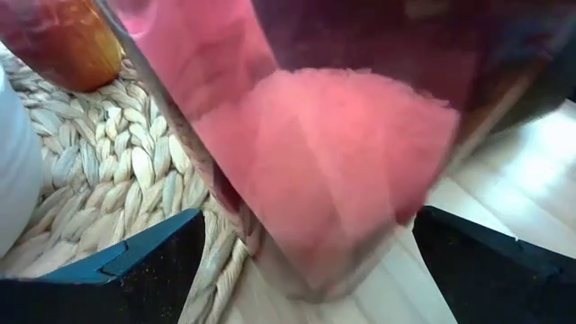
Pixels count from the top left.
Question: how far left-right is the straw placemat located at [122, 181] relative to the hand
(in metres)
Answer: Left: 0.111 m

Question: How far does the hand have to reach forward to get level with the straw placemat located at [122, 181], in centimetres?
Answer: 6.6 cm

